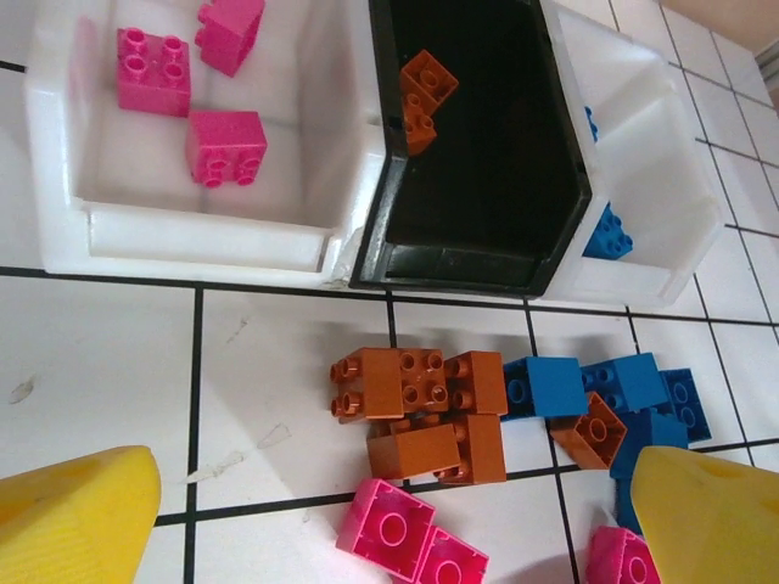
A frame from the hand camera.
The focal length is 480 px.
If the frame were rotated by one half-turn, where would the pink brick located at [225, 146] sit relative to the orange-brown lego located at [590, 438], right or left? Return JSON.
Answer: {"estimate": "right"}
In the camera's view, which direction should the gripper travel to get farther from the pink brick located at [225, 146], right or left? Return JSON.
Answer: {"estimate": "right"}
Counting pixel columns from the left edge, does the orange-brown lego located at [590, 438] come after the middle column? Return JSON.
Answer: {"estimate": "yes"}
